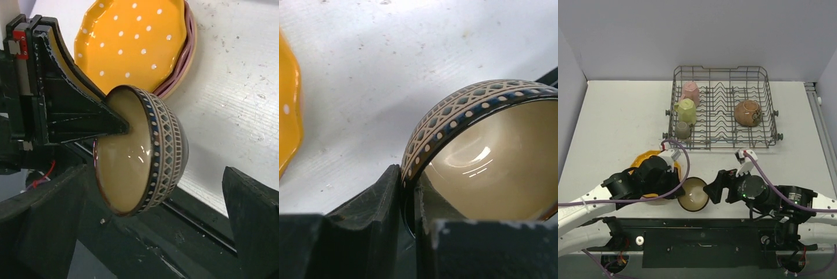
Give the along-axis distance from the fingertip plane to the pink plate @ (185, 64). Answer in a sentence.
Only counting the approach direction, the pink plate @ (185, 64) is forward of the fingertip plane by 21.5 cm.

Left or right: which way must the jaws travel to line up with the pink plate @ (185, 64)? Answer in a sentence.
Aligning the TCP with the pink plate @ (185, 64) requires a shift to the right.

